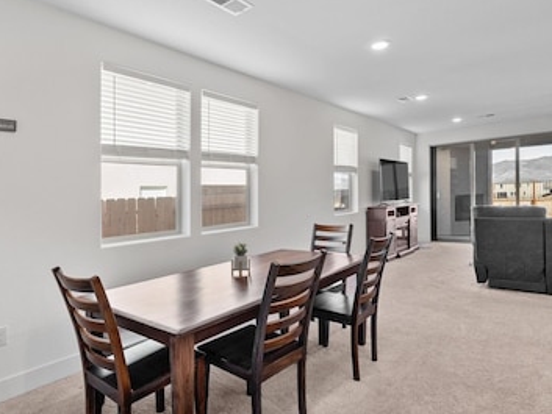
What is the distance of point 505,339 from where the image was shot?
3205 millimetres

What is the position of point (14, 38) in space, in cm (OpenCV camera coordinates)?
(-166, -107, 235)

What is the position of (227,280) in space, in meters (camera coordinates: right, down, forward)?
(-0.31, 0.46, 2.43)

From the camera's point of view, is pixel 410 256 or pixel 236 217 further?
pixel 410 256

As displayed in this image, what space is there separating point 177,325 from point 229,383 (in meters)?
1.11

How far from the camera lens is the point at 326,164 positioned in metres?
5.42

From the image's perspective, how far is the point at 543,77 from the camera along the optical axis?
4611 millimetres

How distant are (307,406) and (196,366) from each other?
0.76m

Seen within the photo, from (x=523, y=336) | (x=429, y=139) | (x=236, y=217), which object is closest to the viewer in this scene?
(x=523, y=336)

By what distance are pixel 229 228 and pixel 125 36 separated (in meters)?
2.01

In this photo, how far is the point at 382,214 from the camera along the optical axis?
256 inches

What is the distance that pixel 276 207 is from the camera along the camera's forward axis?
14.9ft

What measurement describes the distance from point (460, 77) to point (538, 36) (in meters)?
1.19

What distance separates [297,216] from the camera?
490 cm

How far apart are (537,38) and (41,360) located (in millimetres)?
4668

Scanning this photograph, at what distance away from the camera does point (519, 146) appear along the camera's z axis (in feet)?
26.0

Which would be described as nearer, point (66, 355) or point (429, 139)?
point (66, 355)

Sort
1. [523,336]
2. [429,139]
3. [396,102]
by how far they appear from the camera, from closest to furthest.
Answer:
[523,336], [396,102], [429,139]

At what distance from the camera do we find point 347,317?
253cm

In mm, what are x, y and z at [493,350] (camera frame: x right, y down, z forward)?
(1662, 1098, 2999)

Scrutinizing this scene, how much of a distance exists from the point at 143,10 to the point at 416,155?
25.3 feet

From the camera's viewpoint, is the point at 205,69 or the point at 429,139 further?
the point at 429,139

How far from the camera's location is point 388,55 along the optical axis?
3686 mm
